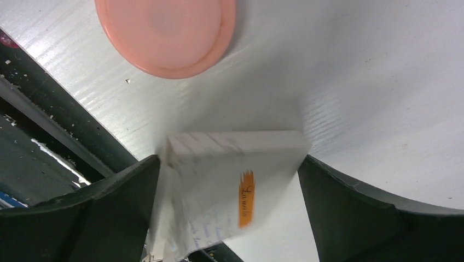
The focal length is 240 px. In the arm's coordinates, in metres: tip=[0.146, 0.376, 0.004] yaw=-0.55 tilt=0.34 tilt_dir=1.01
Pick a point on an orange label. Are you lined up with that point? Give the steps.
Orange label: at (247, 179)
Where the gripper would land: (228, 158)
Offset right in the picture ≈ 0.010 m
Offset up in the picture ≈ 0.003 m
Picture right, in the arm's axes = (cos(yaw), sin(yaw)) = (cos(-0.55), sin(-0.55)) = (0.853, -0.523)
Picture up, in the arm's axes = (-sin(yaw), cos(yaw)) = (0.523, 0.853)
Move = offset right × picture right + offset up × picture up = 0.010 × (0.853, -0.523) + 0.003 × (0.523, 0.853) = (0.010, -0.003) m
Target = tip + move = (0.146, 0.376) + (0.010, -0.003) = (0.156, 0.373) m
Distance to move = √(0.010² + (-0.003)²) = 0.010 m
Lined up (within 0.02 m)? 0.010 < 0.02, so yes
